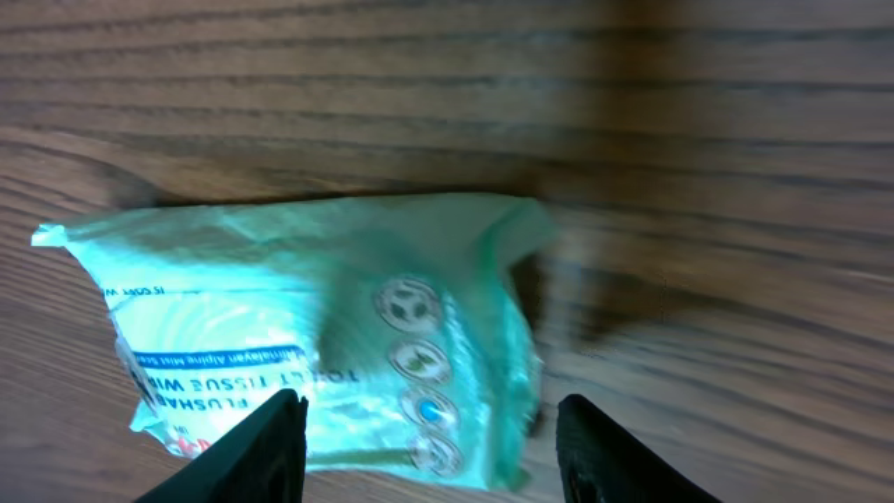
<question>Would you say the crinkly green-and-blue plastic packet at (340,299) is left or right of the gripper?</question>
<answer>left</answer>
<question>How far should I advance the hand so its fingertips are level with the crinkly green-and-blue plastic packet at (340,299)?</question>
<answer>1.1 centimetres</answer>
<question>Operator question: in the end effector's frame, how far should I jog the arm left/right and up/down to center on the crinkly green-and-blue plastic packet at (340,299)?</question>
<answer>2.2 centimetres to the left, then 2.2 centimetres up</answer>
